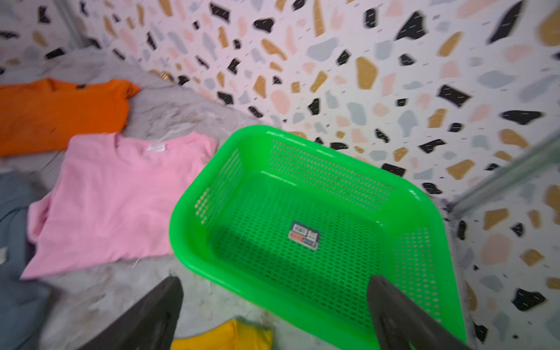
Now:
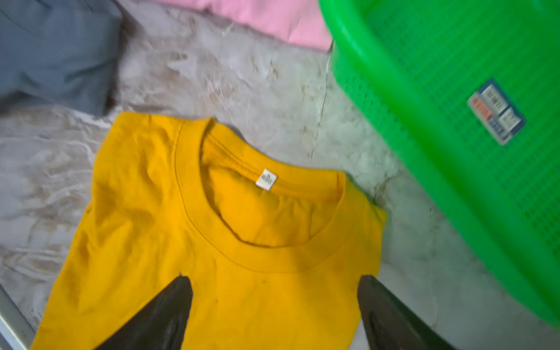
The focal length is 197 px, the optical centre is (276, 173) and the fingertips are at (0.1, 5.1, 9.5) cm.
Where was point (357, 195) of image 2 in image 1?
[247, 331]
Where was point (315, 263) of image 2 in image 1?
out of view
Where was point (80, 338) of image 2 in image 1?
out of view
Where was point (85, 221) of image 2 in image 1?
out of view
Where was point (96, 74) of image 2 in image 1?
out of view
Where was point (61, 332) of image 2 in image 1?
out of view
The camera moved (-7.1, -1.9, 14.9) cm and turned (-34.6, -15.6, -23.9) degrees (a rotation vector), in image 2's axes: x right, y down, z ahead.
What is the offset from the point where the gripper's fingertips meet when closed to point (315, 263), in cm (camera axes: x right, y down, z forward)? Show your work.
Same point in image 1: out of view, so can't triangulate
Depth by eye ~ 17.7 cm
Right of the camera ~ 3.5 cm
Down from the camera ~ 7.5 cm
Offset = (right, down, depth) - fingertips = (3.5, 7.5, 17.7) - (0.1, 5.1, 9.5) = (3.4, 2.4, 8.2) cm
Between the fingers? no
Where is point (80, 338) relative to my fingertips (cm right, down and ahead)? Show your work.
Same point in image 1: out of view, so can't triangulate
Depth by eye ~ 17.5 cm
Right of the camera ~ -17.5 cm
Down from the camera ~ 13.7 cm
Offset = (right, down, depth) - fingertips = (-17.5, 13.7, 17.5) - (0.1, 5.1, 9.5) = (-17.6, 8.6, 8.0) cm
Between the fingers? no
